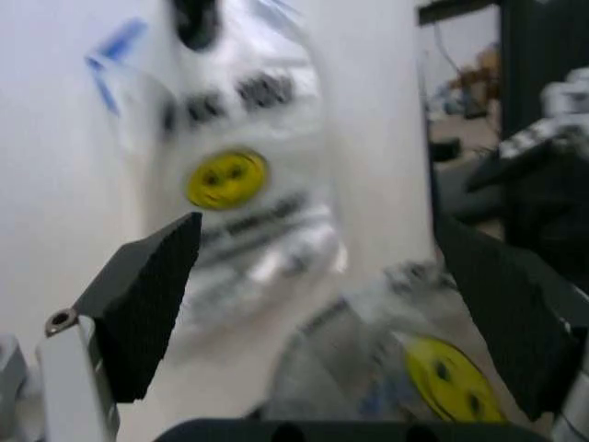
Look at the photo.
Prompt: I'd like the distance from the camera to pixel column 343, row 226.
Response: 60.7 centimetres.

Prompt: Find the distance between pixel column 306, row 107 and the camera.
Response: 47.1 centimetres.

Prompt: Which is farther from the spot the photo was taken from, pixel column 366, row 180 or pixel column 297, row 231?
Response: Pixel column 366, row 180.

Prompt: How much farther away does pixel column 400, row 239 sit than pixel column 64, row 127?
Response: 34.4 centimetres.

